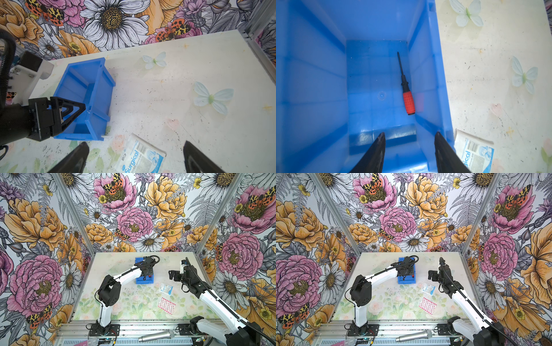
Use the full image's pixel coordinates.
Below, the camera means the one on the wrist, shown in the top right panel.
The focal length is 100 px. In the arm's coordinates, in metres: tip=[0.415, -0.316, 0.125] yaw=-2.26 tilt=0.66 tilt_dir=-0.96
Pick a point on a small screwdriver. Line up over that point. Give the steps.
Small screwdriver: pixel (407, 90)
Going straight down, the gripper lands at: (399, 119)
Offset right in the image ≈ 0.015 m
Offset up in the image ≈ 0.055 m
Image right, in the arm's axes = (cos(yaw), sin(yaw)) = (cos(-2.26), sin(-2.26)) = (-0.636, -0.772)
Image up, in the arm's axes = (-sin(yaw), cos(yaw)) = (0.772, -0.636)
Move = offset right × image right + offset up × image up = 0.015 × (-0.636, -0.772) + 0.055 × (0.772, -0.636) = (0.033, -0.047) m
Goal = tip + move = (0.415, -0.316) + (0.033, -0.047) = (0.448, -0.363) m
Distance to move = √(0.033² + (-0.047)²) = 0.057 m
Lined up before the move (within 0.02 m)? 0.057 ≥ 0.02, so no
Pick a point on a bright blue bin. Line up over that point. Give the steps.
Bright blue bin: pixel (313, 74)
Going straight down, the gripper lands at: (399, 119)
Offset right in the image ≈ -0.104 m
Offset up in the image ≈ 0.061 m
Image right, in the arm's axes = (cos(yaw), sin(yaw)) = (cos(-2.26), sin(-2.26)) = (-0.636, -0.772)
Image up, in the arm's axes = (-sin(yaw), cos(yaw)) = (0.772, -0.636)
Move = offset right × image right + offset up × image up = -0.104 × (-0.636, -0.772) + 0.061 × (0.772, -0.636) = (0.113, 0.041) m
Goal = tip + move = (0.415, -0.316) + (0.113, 0.041) = (0.528, -0.275) m
Distance to move = √(0.113² + 0.041²) = 0.120 m
Lined up before the move (within 0.02 m)? 0.120 ≥ 0.02, so no
